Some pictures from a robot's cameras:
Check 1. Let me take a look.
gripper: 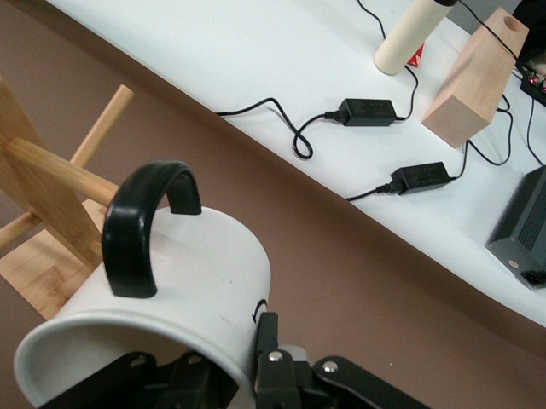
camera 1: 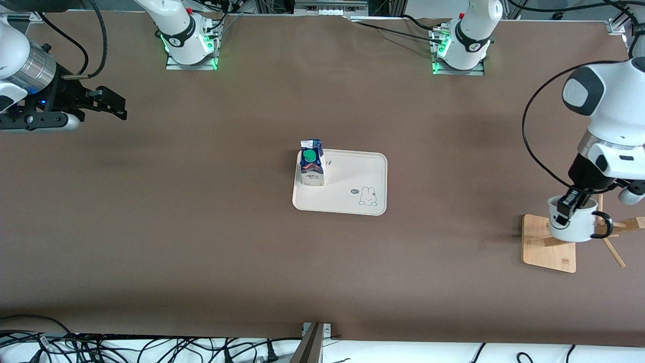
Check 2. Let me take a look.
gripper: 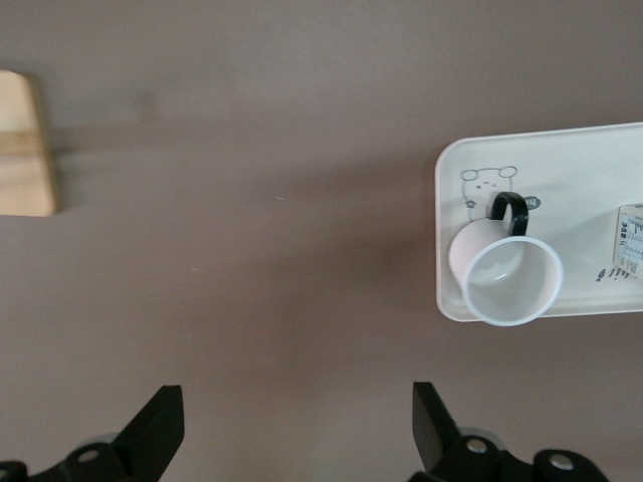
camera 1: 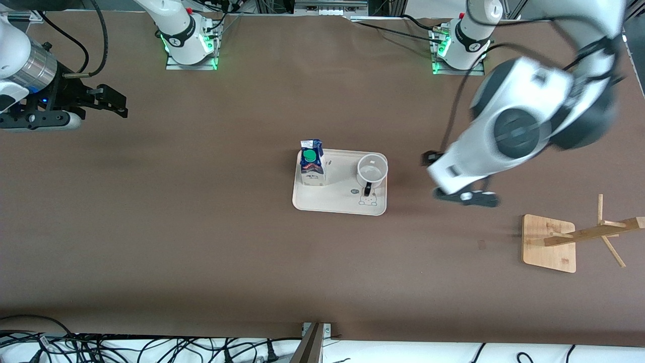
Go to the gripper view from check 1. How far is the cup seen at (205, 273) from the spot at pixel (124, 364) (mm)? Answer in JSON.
{"result_mm": 41}
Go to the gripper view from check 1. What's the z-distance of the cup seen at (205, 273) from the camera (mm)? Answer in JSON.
{"result_mm": 133}
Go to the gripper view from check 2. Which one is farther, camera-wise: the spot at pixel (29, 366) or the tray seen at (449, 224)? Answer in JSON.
{"result": "spot at pixel (29, 366)"}
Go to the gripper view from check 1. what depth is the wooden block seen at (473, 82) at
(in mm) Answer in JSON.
{"result_mm": 664}
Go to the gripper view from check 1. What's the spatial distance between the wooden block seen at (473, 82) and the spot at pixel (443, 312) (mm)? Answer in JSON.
{"result_mm": 462}
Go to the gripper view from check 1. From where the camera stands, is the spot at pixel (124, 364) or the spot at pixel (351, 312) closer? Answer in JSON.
{"result": "spot at pixel (124, 364)"}
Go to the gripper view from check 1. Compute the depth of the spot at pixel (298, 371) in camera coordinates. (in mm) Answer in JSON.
{"result_mm": 115}
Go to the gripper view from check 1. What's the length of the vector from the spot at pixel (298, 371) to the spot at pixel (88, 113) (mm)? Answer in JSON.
{"result_mm": 505}
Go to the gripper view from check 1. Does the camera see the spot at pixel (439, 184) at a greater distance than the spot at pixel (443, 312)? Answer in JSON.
{"result": true}
